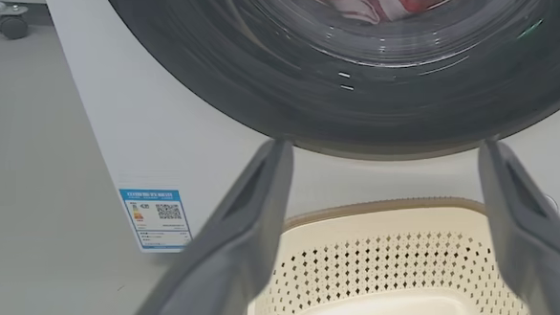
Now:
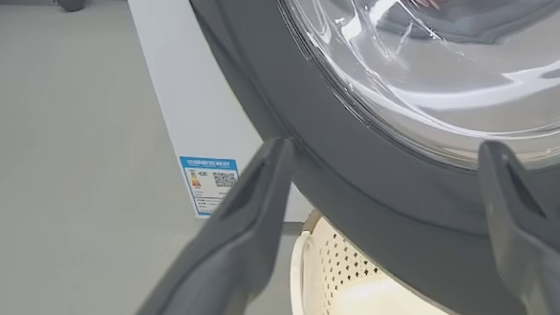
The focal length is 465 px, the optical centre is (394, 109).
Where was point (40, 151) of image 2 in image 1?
out of view
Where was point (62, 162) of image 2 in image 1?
[0, 198]
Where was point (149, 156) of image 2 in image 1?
[93, 188]
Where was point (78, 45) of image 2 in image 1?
[21, 74]
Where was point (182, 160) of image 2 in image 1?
[121, 192]
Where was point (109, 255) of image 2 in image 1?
[48, 295]
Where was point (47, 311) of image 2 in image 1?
out of view
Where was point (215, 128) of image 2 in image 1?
[155, 159]
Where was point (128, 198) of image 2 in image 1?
[70, 234]
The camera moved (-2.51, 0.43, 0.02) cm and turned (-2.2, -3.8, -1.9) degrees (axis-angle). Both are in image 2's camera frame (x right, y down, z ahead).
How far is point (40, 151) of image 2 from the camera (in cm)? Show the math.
Match in image 1: out of view, so can't triangulate
Estimated depth ≈ 69.5 cm
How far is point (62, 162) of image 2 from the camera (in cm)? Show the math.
Match in image 1: (0, 198)
Lens distortion: too large to triangulate
Estimated depth ≈ 68.0 cm
